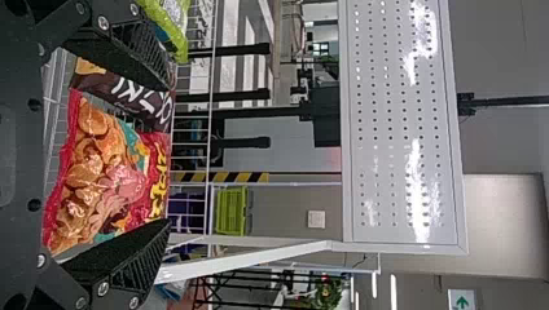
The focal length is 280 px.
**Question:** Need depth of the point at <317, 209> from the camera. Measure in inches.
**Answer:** 83.1 in

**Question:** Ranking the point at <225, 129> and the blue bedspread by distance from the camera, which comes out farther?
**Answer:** not in view

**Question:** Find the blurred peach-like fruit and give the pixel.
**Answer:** blurred peach-like fruit not found

